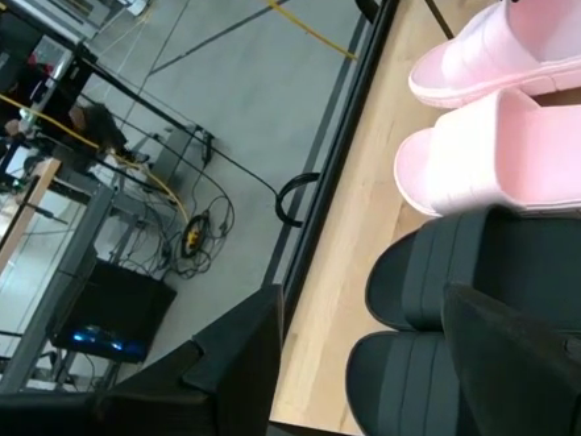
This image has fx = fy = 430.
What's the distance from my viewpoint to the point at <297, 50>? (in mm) About 2697 millimeters.
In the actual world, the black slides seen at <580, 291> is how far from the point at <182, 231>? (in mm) About 2646 millimeters.
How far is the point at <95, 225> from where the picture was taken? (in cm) About 250.3 centimeters.
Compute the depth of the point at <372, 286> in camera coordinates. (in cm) About 38.6 centimeters.
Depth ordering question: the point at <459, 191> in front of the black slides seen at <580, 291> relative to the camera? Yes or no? No.
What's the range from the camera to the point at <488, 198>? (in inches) About 12.2 inches.
